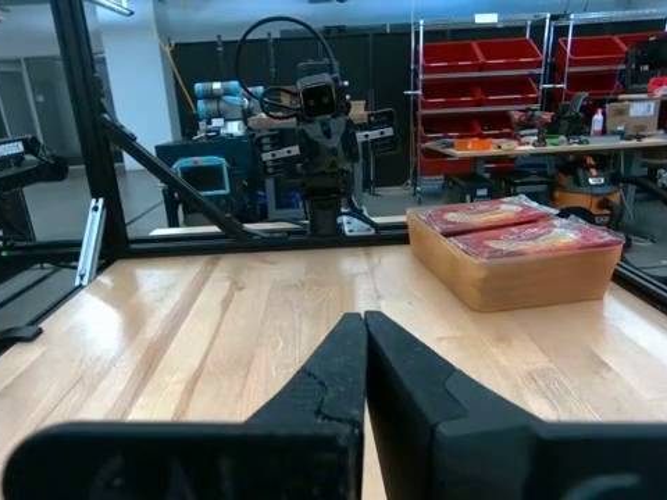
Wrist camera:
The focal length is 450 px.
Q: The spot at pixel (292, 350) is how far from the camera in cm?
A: Somewhere near 44.7 cm.
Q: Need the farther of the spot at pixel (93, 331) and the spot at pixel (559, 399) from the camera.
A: It would be the spot at pixel (93, 331).
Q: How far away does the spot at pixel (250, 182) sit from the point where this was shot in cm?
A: That's 305.6 cm.
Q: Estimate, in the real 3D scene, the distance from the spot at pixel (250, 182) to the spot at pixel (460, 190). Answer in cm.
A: It comes to 141.2 cm.
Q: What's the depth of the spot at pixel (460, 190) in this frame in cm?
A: Approximately 299.9 cm.
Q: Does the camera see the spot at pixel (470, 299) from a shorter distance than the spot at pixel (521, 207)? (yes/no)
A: yes
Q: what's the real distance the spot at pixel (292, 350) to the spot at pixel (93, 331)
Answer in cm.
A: Somewhere around 23.9 cm.
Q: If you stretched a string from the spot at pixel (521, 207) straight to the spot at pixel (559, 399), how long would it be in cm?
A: About 34.5 cm, straight-line.
